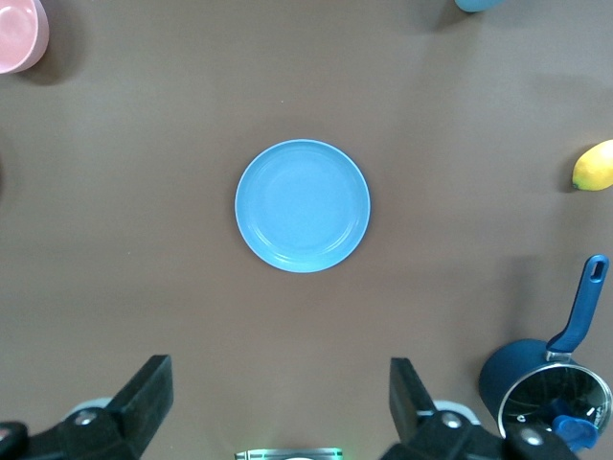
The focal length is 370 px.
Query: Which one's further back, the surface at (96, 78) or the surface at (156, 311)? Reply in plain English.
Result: The surface at (156, 311).
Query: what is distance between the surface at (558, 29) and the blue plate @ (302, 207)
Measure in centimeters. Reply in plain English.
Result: Estimated: 43.8 centimeters.
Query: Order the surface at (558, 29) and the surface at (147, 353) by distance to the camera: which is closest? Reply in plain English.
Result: Going with the surface at (558, 29).
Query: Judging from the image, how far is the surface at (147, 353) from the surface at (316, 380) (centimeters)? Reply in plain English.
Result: Best guess: 29.3 centimeters.
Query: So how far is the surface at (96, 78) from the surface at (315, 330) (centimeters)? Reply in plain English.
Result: Looks like 50.6 centimeters.
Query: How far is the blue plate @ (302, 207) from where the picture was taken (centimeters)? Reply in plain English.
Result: It's 56.5 centimeters away.
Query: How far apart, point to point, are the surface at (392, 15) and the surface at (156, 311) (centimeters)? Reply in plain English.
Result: 57.5 centimeters
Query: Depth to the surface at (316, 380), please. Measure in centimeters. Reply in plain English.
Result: 64.3 centimeters.
